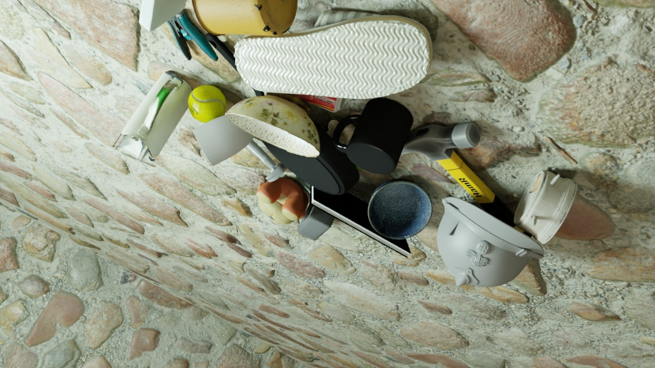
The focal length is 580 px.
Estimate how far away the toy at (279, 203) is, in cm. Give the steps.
Edge pixels: (257, 199), (309, 200)
Actual span ≈ 10.5 cm
Span in pixels = √((309 - 257)² + (200 - 199)²) = 52 px
Depth = focal length · actual span / span in pixels = 580 · 10.5 / 52 = 117.1 cm
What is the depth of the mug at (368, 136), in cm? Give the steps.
Edge pixels: (390, 99), (358, 167)
Actual span ≈ 11.5 cm
Span in pixels = √((390 - 358)² + (167 - 99)²) = 75 px
Depth = focal length · actual span / span in pixels = 580 · 11.5 / 75 = 88.9 cm
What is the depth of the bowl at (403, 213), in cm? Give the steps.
Edge pixels: (367, 209), (432, 209)
Actual span ≈ 11.7 cm
Span in pixels = 432 - 367 = 65 px
Depth = focal length · actual span / span in pixels = 580 · 11.7 / 65 = 104.4 cm
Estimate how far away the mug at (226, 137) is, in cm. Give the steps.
Edge pixels: (206, 159), (252, 135)
Actual span ≈ 8.9 cm
Span in pixels = √((252 - 206)² + (159 - 135)²) = 52 px
Depth = focal length · actual span / span in pixels = 580 · 8.9 / 52 = 99.3 cm
